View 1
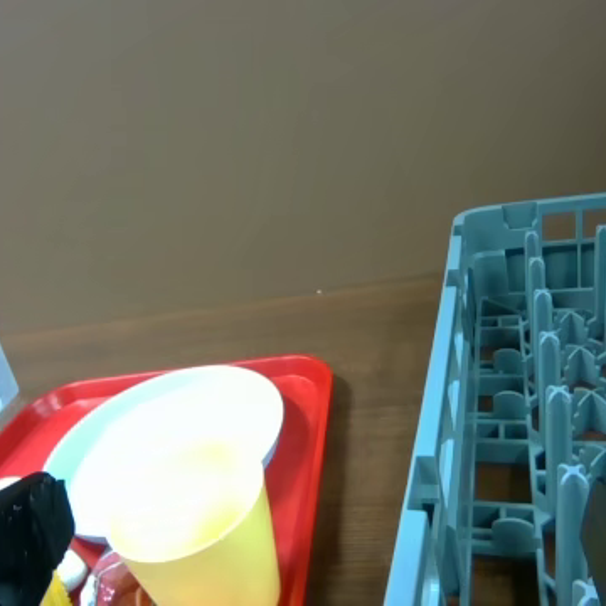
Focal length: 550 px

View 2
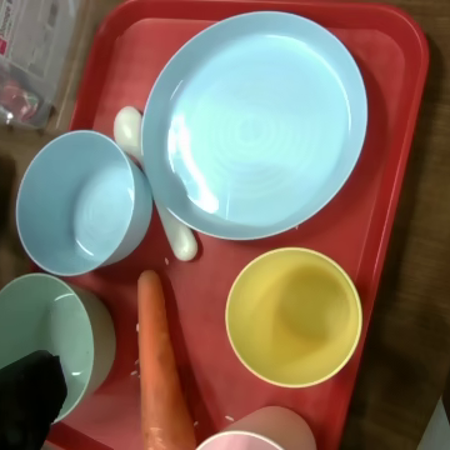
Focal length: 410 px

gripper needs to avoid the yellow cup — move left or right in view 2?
Left

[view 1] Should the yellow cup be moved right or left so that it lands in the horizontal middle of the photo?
Right

